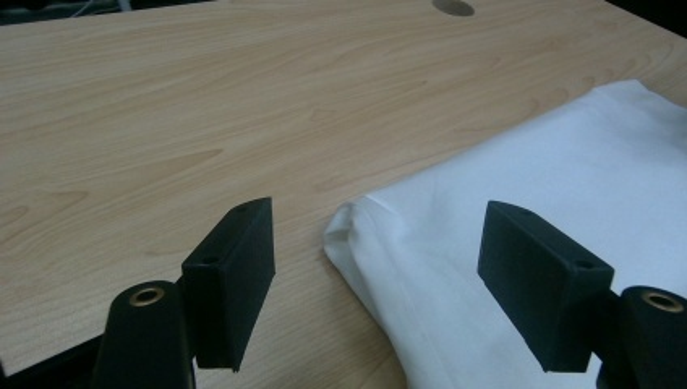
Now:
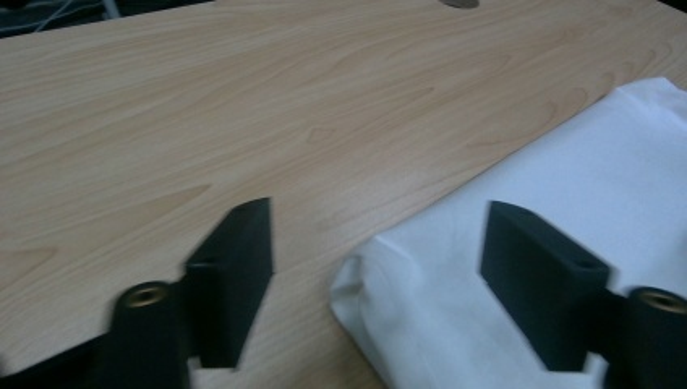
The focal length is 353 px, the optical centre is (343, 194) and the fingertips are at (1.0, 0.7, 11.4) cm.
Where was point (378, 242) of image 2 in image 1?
[368, 199]
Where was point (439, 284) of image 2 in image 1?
[423, 234]
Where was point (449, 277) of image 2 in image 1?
[430, 229]
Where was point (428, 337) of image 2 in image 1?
[409, 274]
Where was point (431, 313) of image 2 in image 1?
[413, 256]
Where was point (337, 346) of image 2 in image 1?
[328, 282]
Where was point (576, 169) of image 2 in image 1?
[550, 150]
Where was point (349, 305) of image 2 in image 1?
[340, 248]
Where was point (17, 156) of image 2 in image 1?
[53, 117]
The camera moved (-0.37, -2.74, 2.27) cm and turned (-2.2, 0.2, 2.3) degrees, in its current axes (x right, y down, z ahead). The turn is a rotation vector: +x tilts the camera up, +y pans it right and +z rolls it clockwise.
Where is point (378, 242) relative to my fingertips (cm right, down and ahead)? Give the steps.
Match in image 1: (368, 199)
Lens distortion: small
With the camera's turn undone = (368, 199) rotated by (2.2, -0.2, -2.3) degrees = (367, 184)
Shift in y = 184 − 242 = -58 px
Pixels from centre = 184 − 194 = -10 px
Depth = (focal length × move down − pixels from centre × move ahead) ÷ shift = (353 × (-2.74) − (-10) × 2.27) ÷ (-58) = (-967.22 − (-22.7)) ÷ (-58) = -944.52 ÷ (-58) = 16.3 cm
Right of the camera = (x − centre x) × depth ÷ focal length = (378 − 343) × 16.3 ÷ 353 = 1.6 cm
Down from the camera = (y − centre y) × depth ÷ focal length = (242 − 194) × 16.3 ÷ 353 = 2.2 cm
From the fingertips = (right, down, depth) − fingertips = (1.6, 2.2, 16.3) − (1.0, 0.7, 11.4) = (0.6, 1.5, 4.9) cm
Would closing now pinch that exact spot? no
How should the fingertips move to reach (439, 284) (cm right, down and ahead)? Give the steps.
Match in image 1: (423, 234)
Lens distortion: small
With the camera's turn undone = (423, 234) rotated by (2.2, -0.2, -2.3) degrees = (423, 217)
Shift in y = 217 − 284 = -67 px
Pixels from centre = 217 − 194 = 23 px
Depth = (focal length × move down − pixels from centre × move ahead) ÷ shift = (353 × (-2.74) − 23 × 2.27) ÷ (-67) = (-967.22 − 52.21) ÷ (-67) = -1019.43 ÷ (-67) = 15.2 cm
Right of the camera = (x − centre x) × depth ÷ focal length = (439 − 343) × 15.2 ÷ 353 = 4.1 cm
Down from the camera = (y − centre y) × depth ÷ focal length = (284 − 194) × 15.2 ÷ 353 = 3.9 cm
From the fingertips = (right, down, depth) − fingertips = (4.1, 3.9, 15.2) − (1.0, 0.7, 11.4) = (3.1, 3.2, 3.8) cm
Would closing now pinch that exact spot? no
